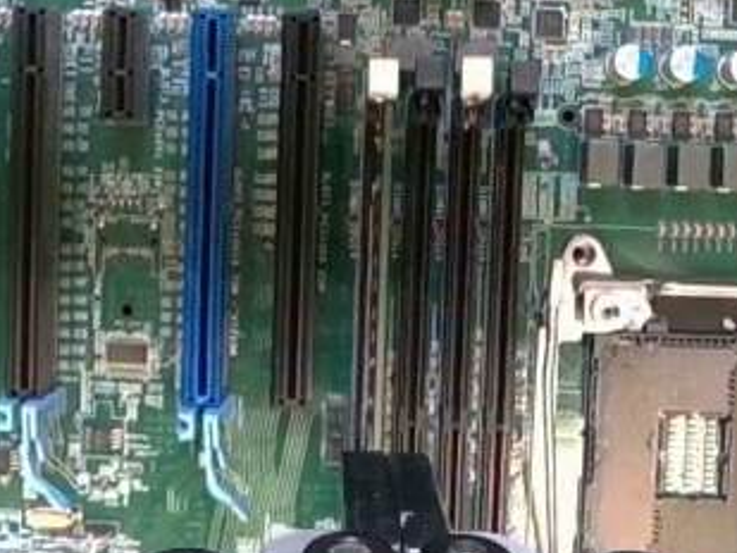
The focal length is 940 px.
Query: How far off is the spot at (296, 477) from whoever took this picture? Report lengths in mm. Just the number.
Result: 227
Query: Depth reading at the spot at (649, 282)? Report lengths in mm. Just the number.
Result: 221
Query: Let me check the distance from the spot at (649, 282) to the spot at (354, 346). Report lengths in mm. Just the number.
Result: 70
